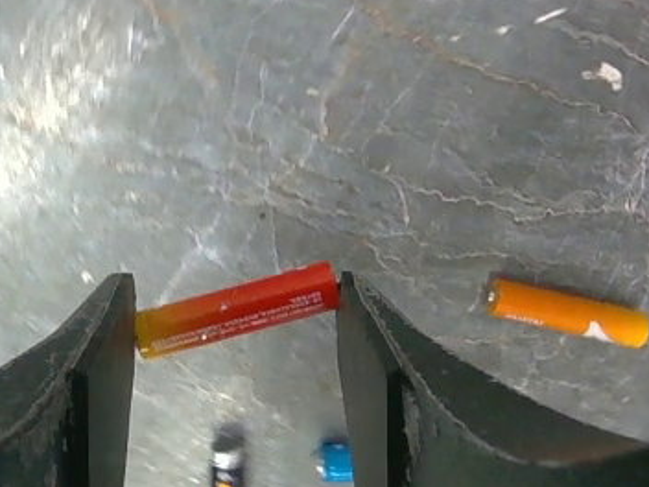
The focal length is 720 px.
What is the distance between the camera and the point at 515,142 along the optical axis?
0.20m

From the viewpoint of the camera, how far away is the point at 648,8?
199mm

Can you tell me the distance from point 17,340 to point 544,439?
0.573ft

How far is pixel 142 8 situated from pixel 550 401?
0.528 feet

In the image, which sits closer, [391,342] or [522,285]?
[391,342]

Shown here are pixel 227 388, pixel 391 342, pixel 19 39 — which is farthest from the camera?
pixel 227 388

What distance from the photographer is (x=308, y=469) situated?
0.22 metres

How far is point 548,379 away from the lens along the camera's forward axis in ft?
0.71

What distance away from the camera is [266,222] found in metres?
0.20

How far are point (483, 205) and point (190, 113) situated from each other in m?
0.09

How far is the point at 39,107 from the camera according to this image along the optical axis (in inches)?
7.61

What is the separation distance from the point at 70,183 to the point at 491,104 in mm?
119

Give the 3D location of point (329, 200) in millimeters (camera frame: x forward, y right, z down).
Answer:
(204, 1, -12)

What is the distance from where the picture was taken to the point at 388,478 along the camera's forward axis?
102 mm

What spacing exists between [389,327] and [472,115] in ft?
0.34

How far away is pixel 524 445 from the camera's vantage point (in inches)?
2.69

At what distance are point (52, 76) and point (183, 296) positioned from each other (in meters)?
0.07

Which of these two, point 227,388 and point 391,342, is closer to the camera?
point 391,342

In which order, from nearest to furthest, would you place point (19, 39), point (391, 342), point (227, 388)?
point (391, 342) → point (19, 39) → point (227, 388)

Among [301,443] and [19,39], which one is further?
[301,443]

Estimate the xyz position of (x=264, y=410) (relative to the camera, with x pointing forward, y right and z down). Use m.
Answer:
(0.214, -0.018, 0.049)

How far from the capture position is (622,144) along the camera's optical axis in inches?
8.10

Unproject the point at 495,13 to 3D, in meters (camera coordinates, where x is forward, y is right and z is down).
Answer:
(0.197, 0.046, -0.062)
